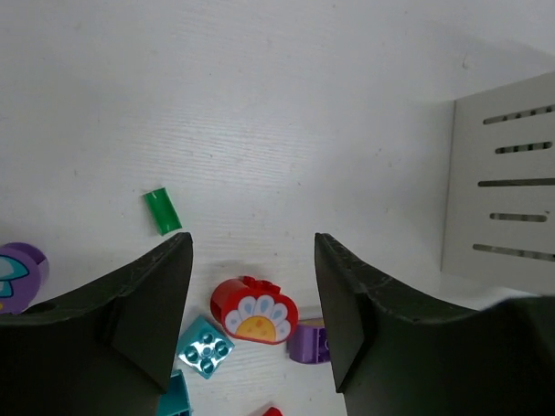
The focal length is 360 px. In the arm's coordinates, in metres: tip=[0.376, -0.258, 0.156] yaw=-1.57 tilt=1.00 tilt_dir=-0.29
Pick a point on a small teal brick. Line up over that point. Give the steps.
Small teal brick: at (202, 346)
Where the gripper would land: (185, 231)
Offset right in the picture ≈ 0.010 m
Offset up in the picture ≈ -0.084 m
Picture right, in the arm's axes = (cos(yaw), sin(yaw)) = (cos(-1.57), sin(-1.57)) = (0.001, -1.000)
Picture up, in the arm's axes = (-sin(yaw), cos(yaw)) = (1.000, 0.001)
Move = offset right · picture right + offset up · picture up = 0.010 · (0.001, -1.000) + (-0.084) · (1.000, 0.001) = (-0.084, -0.010) m
Goal = tip + move = (0.376, -0.258) + (-0.084, -0.010) = (0.292, -0.268) m
Length of the move = √((-0.084)² + (-0.010)²) = 0.085 m
Lined up to begin with (within 0.02 m)? 0.085 ≥ 0.02, so no
